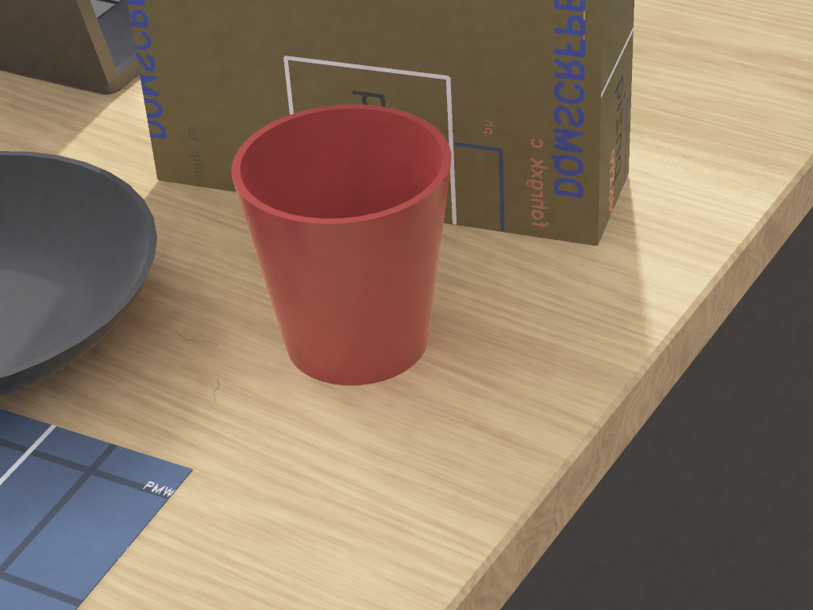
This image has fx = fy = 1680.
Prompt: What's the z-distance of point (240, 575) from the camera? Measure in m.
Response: 0.539 m.

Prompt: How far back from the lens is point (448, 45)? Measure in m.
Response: 0.639 m.

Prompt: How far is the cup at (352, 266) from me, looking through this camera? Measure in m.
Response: 0.569 m.

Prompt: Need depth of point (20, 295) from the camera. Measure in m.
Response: 0.659 m.

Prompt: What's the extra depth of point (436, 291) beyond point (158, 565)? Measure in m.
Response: 0.109 m.

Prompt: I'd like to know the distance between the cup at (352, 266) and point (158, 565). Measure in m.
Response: 0.118 m.

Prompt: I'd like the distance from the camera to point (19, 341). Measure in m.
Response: 0.636 m.

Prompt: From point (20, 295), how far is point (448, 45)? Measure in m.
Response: 0.193 m.

